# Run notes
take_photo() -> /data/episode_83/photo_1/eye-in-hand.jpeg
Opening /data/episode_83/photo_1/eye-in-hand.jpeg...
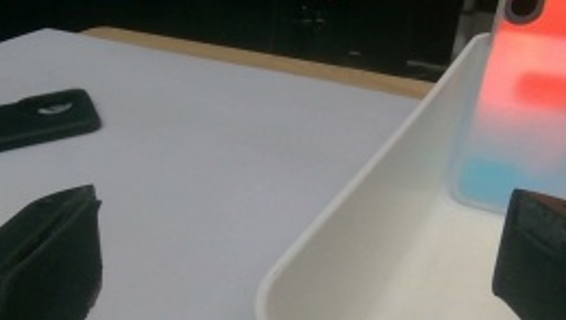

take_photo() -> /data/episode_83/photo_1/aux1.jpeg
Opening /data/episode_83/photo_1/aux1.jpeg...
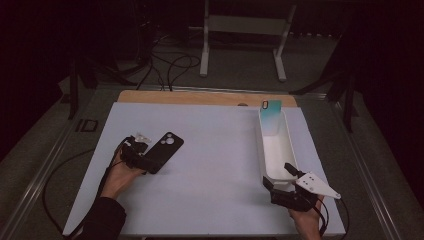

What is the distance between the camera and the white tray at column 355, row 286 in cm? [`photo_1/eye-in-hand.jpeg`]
about 19.3 cm
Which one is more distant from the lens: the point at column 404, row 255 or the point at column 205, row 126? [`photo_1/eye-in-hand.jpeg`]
the point at column 205, row 126
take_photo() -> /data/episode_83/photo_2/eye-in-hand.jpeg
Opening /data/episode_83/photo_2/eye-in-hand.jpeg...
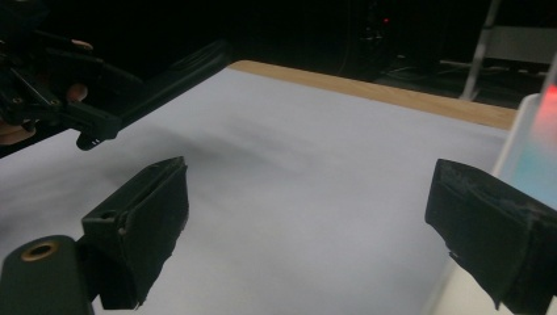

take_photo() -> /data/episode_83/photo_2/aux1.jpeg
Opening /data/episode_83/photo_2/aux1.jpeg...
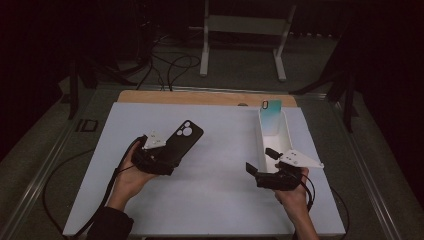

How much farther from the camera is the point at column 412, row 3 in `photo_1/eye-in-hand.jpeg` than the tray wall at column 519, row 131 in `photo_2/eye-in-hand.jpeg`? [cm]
143.6 cm
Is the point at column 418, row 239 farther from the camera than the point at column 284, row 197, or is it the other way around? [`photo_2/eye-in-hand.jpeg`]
the point at column 284, row 197
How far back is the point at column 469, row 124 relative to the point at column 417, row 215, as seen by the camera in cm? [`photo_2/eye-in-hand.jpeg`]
about 10.2 cm
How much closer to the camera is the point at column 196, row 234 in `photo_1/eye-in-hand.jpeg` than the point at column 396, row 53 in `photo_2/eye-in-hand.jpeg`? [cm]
174.8 cm
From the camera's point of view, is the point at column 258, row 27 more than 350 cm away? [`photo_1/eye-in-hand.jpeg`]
no
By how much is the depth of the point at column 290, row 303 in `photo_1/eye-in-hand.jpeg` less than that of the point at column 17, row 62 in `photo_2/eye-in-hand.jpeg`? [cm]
9.6 cm
